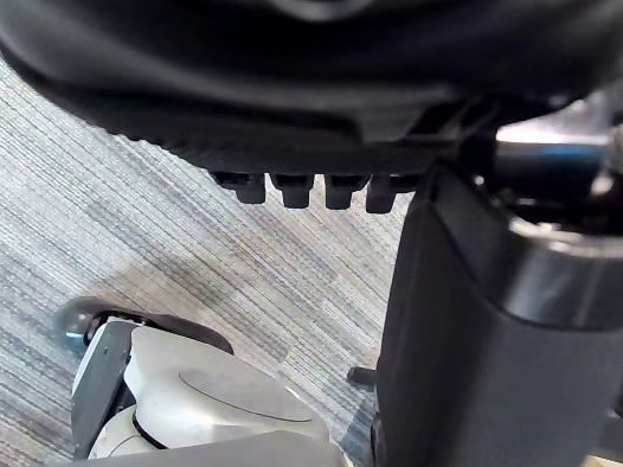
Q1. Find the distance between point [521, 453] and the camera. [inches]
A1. 1.7 in

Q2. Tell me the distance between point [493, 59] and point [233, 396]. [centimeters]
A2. 22.1 cm

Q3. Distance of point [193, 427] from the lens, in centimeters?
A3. 19.1 cm

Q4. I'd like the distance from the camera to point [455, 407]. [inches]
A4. 1.8 in

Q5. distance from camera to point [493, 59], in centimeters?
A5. 3.9 cm

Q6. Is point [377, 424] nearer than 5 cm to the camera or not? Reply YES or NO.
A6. NO

